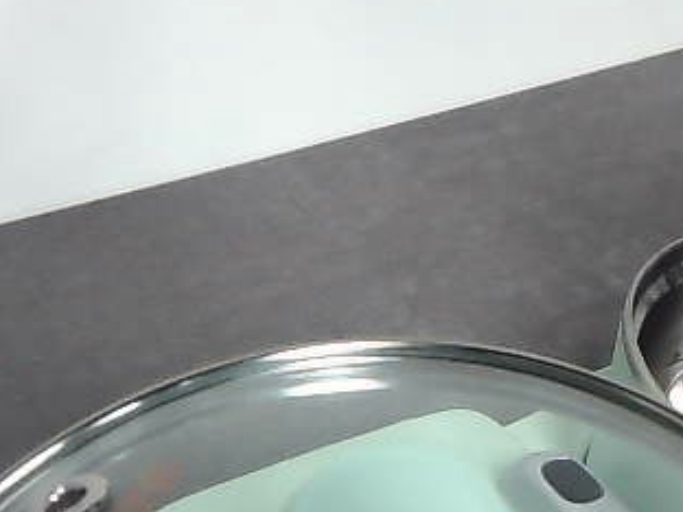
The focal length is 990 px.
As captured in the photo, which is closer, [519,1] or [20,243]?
[20,243]

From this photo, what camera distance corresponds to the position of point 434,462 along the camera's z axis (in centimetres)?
11.5

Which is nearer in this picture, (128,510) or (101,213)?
(128,510)

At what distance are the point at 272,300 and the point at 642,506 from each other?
1.383ft

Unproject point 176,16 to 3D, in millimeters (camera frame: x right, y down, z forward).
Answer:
(-100, -145, 628)

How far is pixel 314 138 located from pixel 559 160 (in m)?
0.17

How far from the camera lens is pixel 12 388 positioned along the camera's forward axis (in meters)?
0.54

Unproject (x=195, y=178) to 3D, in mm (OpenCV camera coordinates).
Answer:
(-99, -52, 690)

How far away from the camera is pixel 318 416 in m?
0.18

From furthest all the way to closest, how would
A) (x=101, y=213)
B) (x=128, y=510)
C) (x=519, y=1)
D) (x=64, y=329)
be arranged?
(x=519, y=1) > (x=101, y=213) > (x=64, y=329) > (x=128, y=510)

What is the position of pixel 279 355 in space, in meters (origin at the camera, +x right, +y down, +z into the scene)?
(-0.012, 0.019, 0.192)

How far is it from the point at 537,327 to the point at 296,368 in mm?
402

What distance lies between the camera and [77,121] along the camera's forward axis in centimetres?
63.9

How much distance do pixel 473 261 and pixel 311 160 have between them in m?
0.15

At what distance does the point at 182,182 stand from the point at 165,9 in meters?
0.12

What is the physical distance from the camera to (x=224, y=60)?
659 millimetres

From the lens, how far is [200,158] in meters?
0.69

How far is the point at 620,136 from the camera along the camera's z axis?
0.73 meters

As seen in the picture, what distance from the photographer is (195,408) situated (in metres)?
0.18

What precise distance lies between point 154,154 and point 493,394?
51.9 cm

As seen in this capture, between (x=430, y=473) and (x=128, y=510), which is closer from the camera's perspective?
(x=430, y=473)

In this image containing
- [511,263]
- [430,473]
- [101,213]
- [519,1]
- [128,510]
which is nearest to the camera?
[430,473]

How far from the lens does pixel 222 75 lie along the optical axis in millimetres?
664
